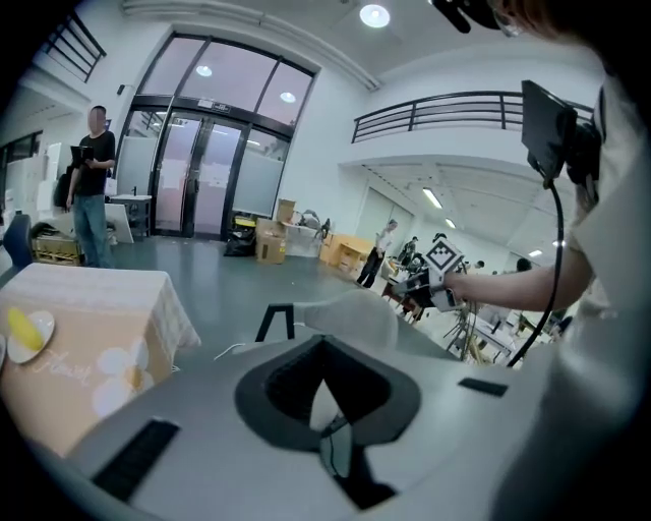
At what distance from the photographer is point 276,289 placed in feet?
6.341

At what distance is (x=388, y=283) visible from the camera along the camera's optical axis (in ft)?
7.522

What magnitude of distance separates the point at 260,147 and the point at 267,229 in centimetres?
177.5

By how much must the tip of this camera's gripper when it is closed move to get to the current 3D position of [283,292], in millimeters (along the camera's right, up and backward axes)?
(-513, -356, -1798)

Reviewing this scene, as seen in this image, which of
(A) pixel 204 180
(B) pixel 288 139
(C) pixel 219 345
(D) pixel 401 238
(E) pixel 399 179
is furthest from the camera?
(D) pixel 401 238

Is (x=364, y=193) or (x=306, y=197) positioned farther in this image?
(x=364, y=193)

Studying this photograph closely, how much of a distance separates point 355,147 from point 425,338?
3.815 metres

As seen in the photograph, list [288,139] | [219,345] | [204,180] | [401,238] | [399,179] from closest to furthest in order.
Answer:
[219,345]
[204,180]
[288,139]
[399,179]
[401,238]

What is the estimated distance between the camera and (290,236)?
10.675 ft

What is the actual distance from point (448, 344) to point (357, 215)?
12.127 feet

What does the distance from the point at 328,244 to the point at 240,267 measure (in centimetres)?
198.2

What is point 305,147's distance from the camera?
281.7 centimetres

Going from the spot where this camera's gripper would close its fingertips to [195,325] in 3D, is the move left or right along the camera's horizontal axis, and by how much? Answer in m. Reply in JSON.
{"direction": "left", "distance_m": 1.050}

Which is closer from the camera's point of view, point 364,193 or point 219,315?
point 219,315

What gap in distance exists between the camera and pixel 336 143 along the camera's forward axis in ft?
10.070

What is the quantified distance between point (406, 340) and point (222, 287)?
228.3 cm

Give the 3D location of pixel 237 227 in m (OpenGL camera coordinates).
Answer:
(-1.644, 0.642, -2.711)

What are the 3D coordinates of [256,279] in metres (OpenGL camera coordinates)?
(-0.908, -0.258, -2.012)

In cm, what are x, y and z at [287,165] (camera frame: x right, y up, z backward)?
(-72.8, 196.5, -282.6)

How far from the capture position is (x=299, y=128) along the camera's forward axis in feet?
8.503

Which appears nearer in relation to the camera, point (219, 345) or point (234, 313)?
point (219, 345)

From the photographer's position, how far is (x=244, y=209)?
2968 millimetres

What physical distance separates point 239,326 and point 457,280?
1452mm

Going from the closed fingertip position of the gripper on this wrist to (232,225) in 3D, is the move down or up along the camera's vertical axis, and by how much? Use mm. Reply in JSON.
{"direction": "up", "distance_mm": 798}

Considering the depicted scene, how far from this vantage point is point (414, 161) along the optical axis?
2075mm

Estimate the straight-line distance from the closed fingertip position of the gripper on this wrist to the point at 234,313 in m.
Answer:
1.513

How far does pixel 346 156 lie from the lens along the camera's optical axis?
3149mm
